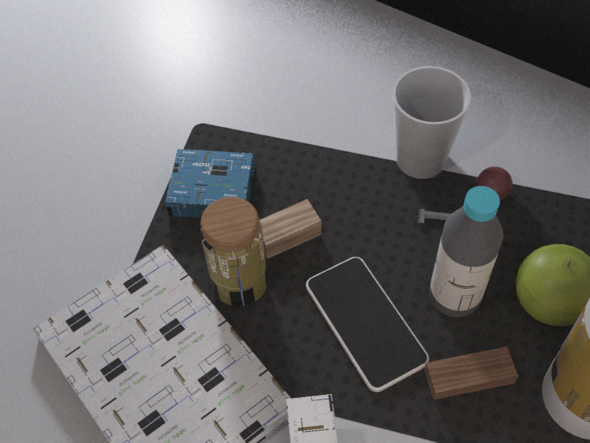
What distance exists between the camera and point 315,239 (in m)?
0.907

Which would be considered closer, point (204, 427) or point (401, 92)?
point (204, 427)

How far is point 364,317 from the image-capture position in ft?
2.768

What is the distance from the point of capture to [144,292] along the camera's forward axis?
0.850 metres

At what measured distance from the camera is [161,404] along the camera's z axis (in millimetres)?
782

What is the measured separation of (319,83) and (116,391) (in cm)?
47.0

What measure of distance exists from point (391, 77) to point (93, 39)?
0.405 meters

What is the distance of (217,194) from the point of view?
0.911 metres

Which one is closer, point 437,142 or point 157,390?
point 157,390

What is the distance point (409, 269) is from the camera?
88.3 centimetres

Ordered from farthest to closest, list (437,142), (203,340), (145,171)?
(145,171), (437,142), (203,340)

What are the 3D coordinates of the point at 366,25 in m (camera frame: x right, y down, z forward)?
(0.097, -0.264, 1.094)

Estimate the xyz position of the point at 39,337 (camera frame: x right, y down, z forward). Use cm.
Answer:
(-26.0, 11.7, 82.5)

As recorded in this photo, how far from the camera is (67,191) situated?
3.129ft

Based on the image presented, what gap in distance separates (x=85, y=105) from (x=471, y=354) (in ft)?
1.858

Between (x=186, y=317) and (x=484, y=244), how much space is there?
309mm

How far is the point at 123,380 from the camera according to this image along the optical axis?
0.796 m
